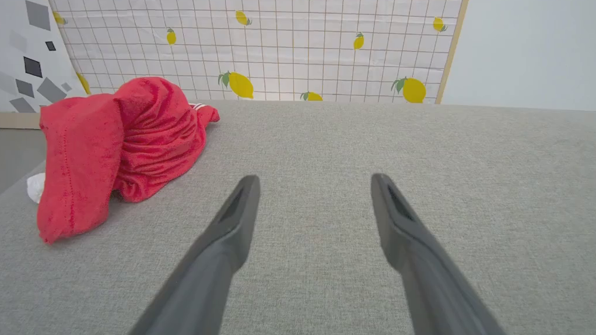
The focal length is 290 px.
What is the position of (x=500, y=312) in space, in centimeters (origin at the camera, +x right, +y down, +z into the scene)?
(13.5, 9.7, 18.3)

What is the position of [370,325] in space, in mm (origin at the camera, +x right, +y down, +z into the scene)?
(47, 101, 180)

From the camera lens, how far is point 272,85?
96.5 centimetres

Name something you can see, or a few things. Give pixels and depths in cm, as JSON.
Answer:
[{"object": "garment", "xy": [105, 151], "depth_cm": 22.9}]

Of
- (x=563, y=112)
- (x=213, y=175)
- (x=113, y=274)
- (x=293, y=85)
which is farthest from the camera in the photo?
(x=293, y=85)

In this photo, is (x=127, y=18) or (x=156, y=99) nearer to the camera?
(x=156, y=99)

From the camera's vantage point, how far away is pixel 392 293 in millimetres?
195

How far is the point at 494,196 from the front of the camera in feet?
0.867

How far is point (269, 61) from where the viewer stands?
3.012 ft

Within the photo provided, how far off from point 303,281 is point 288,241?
36 millimetres

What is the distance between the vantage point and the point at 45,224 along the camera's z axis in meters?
0.219

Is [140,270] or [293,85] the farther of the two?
[293,85]

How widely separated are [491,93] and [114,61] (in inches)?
55.94

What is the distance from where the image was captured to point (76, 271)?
21.2 centimetres

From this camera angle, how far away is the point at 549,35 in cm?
97.8

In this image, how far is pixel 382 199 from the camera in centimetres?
9.4

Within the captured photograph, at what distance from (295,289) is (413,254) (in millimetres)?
144

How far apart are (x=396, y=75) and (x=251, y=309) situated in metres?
0.905
